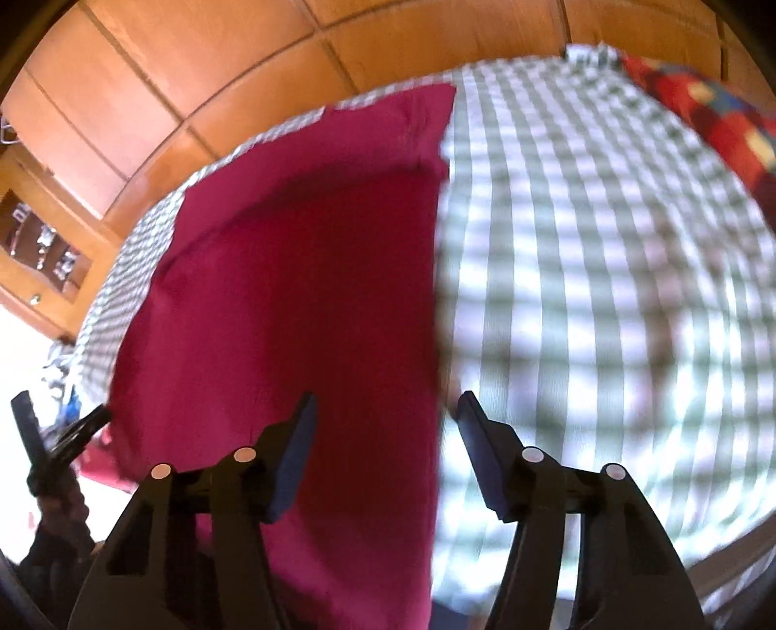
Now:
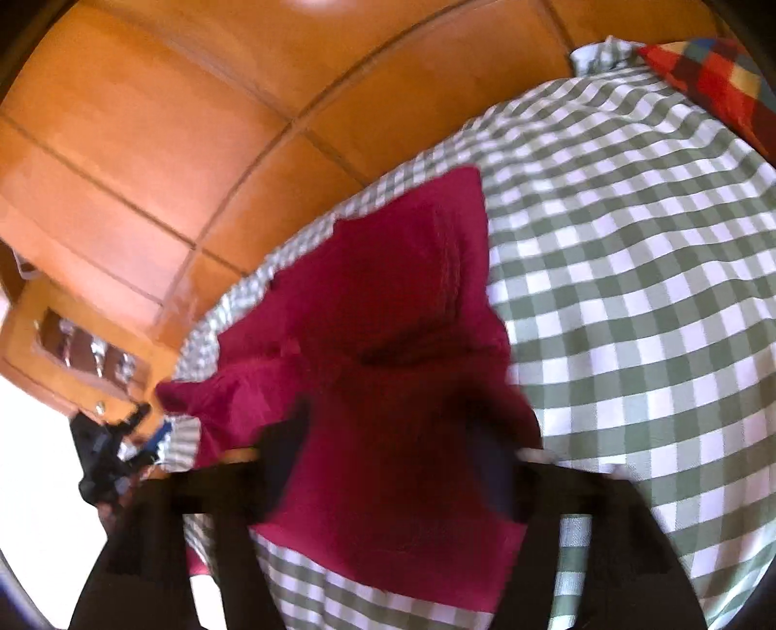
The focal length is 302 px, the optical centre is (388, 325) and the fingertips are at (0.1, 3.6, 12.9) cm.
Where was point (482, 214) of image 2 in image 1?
[449, 108]
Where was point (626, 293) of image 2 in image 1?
[551, 185]
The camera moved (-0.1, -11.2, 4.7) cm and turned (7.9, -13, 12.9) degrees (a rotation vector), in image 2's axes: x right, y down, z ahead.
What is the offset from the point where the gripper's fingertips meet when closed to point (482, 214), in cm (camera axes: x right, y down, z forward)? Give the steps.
In image 1: (449, 108)
Lens distortion: too large to triangulate
Depth: about 20.9 cm
Right of the camera: about 7.2 cm
Down from the camera: about -8.4 cm
From the fingertips = (right, down, depth) - fingertips = (7.2, -8.4, 20.9) - (0.1, 3.6, 12.9) = (7.1, -12.0, 8.0) cm
Would closing now pinch that exact spot? no
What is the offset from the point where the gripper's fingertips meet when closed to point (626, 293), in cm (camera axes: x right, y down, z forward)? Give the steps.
In image 1: (551, 185)
Lens distortion: too large to triangulate
Depth: about 12.5 cm
Right of the camera: about 12.9 cm
Down from the camera: about -1.7 cm
From the fingertips = (right, down, depth) - fingertips = (12.9, -1.7, 12.5) - (0.1, 3.6, 12.9) = (12.8, -5.3, -0.4) cm
Would closing now pinch that exact spot? no
